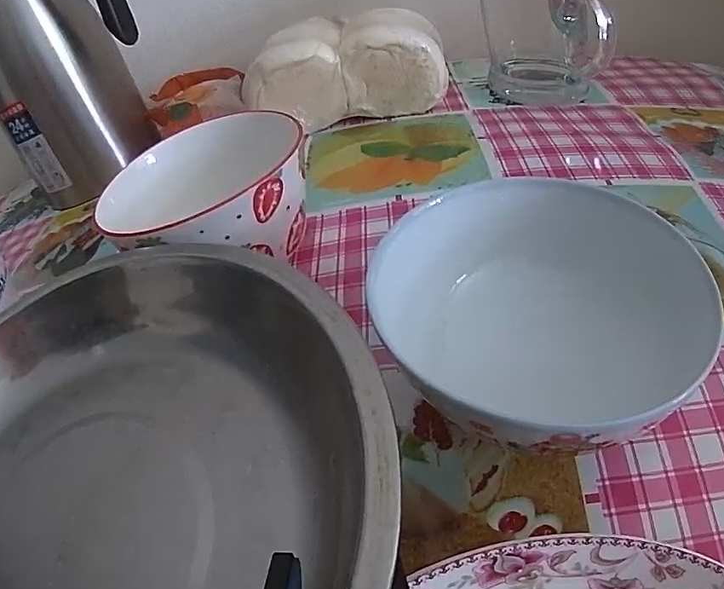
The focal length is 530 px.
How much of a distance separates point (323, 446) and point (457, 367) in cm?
5.3

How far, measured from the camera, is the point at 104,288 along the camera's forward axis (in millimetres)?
204

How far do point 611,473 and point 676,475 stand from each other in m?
0.025

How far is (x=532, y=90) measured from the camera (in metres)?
0.375

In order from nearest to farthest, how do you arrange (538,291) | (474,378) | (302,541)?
(302,541), (474,378), (538,291)

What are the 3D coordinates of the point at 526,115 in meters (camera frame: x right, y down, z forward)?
(0.120, -0.137, 0.360)

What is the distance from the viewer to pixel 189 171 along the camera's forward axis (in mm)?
299

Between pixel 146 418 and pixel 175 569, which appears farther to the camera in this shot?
pixel 146 418

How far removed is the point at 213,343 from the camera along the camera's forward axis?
194mm

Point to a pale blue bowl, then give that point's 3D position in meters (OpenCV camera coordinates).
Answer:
(546,308), at (0.067, 0.003, 0.183)

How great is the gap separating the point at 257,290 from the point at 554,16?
31.1 centimetres

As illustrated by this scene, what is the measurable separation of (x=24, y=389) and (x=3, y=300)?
0.100 meters

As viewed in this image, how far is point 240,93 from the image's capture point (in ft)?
1.382

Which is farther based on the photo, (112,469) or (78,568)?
(112,469)

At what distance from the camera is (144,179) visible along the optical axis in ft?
0.926

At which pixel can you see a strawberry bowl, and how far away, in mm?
(205, 185), 305 mm

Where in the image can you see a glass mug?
(542, 31)

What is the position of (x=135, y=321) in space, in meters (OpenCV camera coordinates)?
(-0.094, 0.008, 0.205)

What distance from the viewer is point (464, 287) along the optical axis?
0.630ft

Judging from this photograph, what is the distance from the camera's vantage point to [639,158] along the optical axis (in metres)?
0.296
